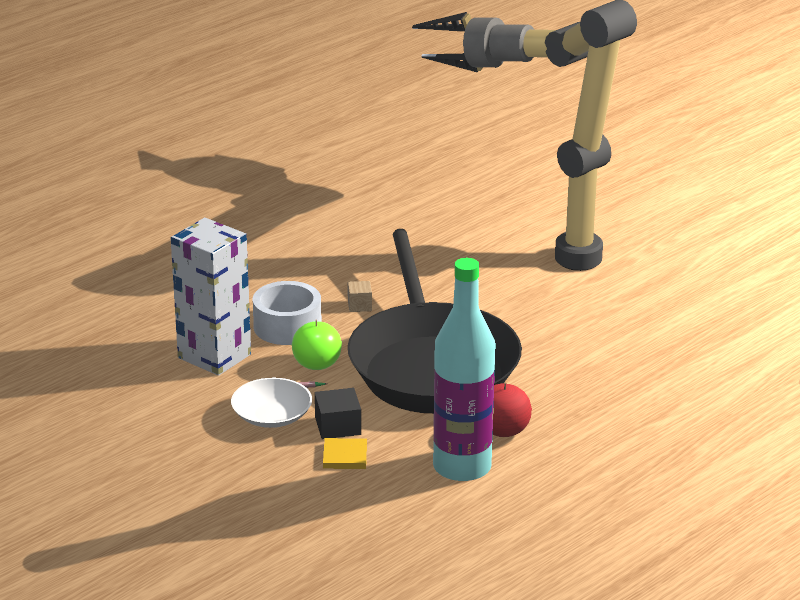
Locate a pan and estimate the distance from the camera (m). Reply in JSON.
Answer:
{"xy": [408, 343], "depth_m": 2.991}

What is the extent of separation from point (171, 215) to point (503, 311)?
58.3cm

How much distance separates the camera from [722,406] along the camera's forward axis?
9.401 ft

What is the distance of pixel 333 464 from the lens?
2.736 metres

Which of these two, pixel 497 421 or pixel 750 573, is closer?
pixel 750 573

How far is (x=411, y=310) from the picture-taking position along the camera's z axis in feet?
9.850

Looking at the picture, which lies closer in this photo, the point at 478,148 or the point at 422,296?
the point at 422,296

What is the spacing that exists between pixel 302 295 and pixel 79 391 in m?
0.360

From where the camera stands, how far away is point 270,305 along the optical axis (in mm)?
3050

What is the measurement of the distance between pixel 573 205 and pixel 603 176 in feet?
1.028

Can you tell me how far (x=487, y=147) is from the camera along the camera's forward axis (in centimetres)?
352.0

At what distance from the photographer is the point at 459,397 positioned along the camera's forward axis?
2651mm

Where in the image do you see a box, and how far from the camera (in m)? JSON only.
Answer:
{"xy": [211, 295], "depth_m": 2.861}

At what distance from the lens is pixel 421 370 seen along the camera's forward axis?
2932 mm

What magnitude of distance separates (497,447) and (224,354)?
1.355 ft

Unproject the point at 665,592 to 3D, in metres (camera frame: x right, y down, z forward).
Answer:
(0.317, 0.350, 2.526)

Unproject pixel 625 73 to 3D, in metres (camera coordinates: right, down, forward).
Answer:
(0.402, -0.404, 3.769)

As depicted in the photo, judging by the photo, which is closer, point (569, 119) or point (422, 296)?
point (422, 296)

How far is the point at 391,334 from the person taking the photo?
2.990 meters
